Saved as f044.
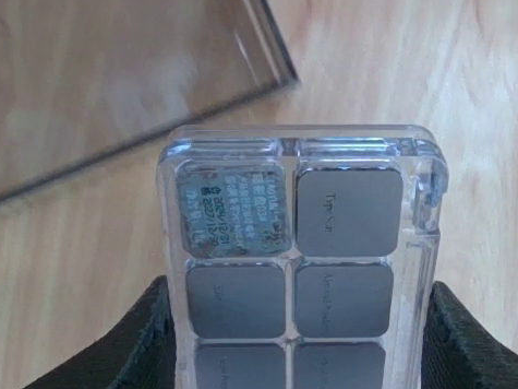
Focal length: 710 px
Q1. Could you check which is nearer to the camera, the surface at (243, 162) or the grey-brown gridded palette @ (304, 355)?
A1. The surface at (243, 162).

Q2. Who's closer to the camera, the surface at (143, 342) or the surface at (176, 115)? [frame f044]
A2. The surface at (143, 342).

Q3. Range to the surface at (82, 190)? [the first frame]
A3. Approx. 27.8 centimetres.

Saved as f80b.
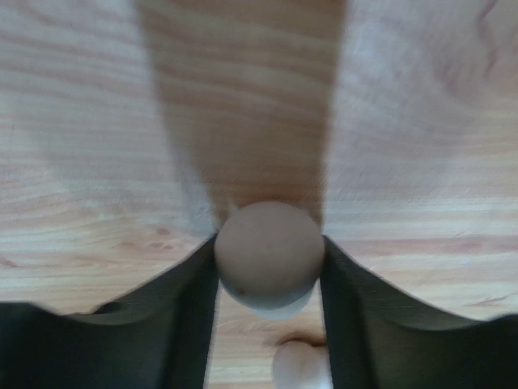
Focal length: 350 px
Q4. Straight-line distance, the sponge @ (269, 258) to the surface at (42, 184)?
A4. Approx. 8.5 centimetres.

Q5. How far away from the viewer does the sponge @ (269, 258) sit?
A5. Approx. 11.5 centimetres.

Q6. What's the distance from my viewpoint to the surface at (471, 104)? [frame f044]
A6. Approx. 27.3 centimetres.

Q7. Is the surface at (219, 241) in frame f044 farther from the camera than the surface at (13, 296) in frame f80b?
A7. No.

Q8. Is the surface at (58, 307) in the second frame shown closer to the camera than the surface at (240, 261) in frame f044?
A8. No.

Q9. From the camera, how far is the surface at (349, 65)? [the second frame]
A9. Approx. 9.5 centimetres.

